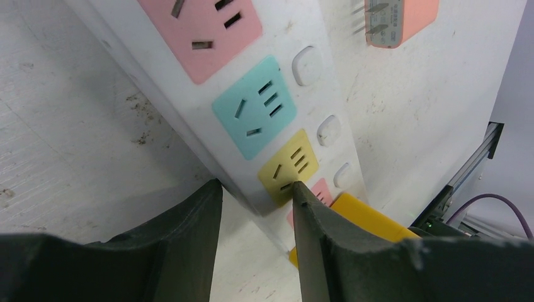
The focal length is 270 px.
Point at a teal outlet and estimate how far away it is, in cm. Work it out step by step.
Pixel: (254, 109)
Edge pixels: (228, 133), (286, 84)
Span in pixels = √((286 - 228)² + (133 - 84)²) = 76 px
Actual span ≈ 3.3 cm
Distance from the camera = focal length × actual span / span in pixels = 270 × 3.3 / 76 = 11.7 cm
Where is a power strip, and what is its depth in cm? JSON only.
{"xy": [227, 62], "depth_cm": 9.8}
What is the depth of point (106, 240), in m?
0.126
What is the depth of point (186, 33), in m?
0.085
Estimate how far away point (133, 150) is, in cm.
11.8
